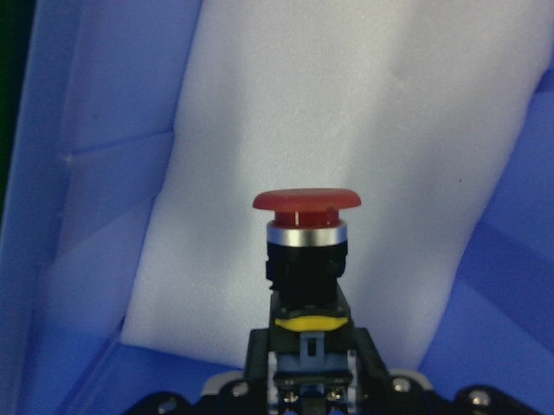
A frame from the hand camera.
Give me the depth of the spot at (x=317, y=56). 0.208 m
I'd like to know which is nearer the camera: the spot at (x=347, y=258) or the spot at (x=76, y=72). the spot at (x=76, y=72)
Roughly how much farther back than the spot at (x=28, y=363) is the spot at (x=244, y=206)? 0.101 m
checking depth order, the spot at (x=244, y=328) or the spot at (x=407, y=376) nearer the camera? the spot at (x=407, y=376)
